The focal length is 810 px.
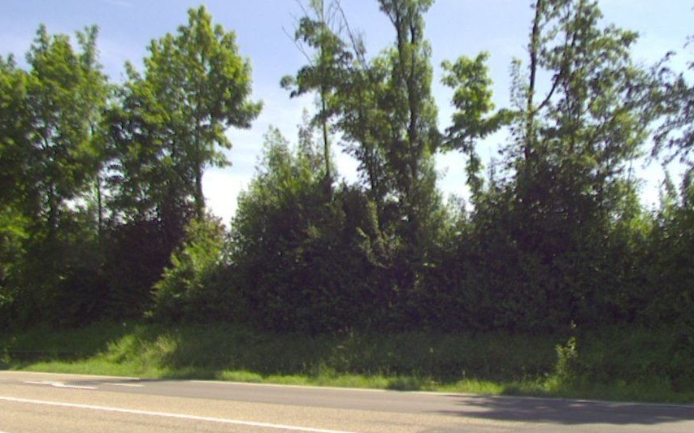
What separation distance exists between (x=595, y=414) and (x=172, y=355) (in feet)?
66.1

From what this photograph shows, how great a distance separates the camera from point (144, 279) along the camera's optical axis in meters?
35.3

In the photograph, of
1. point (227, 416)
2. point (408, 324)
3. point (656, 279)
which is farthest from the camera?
point (408, 324)

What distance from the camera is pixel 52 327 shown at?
1566 inches

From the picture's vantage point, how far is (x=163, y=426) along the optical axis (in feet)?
38.6

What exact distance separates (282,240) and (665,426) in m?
19.2

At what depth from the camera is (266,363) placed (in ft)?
86.2

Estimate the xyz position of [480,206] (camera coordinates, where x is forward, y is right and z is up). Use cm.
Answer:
(2353, 388, 25)

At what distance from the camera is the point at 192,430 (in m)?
11.2

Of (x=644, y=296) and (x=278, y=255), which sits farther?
(x=278, y=255)

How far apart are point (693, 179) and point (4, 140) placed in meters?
29.3

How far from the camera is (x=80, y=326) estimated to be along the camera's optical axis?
37.4 m

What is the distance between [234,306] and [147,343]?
4489mm

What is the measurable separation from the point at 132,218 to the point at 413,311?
57.4ft

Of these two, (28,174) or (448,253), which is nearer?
(448,253)

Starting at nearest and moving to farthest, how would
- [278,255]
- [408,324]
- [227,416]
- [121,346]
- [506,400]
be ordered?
[227,416] → [506,400] → [408,324] → [278,255] → [121,346]

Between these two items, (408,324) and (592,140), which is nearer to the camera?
(592,140)

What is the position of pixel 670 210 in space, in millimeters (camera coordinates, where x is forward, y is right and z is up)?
(21671, 8684, 154)

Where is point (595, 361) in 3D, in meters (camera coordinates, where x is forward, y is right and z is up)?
(19.02, 5.97, -3.37)

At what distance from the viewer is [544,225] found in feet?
70.5

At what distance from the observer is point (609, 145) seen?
22.3 m

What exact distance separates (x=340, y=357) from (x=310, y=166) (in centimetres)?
1101

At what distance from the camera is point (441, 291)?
77.5ft
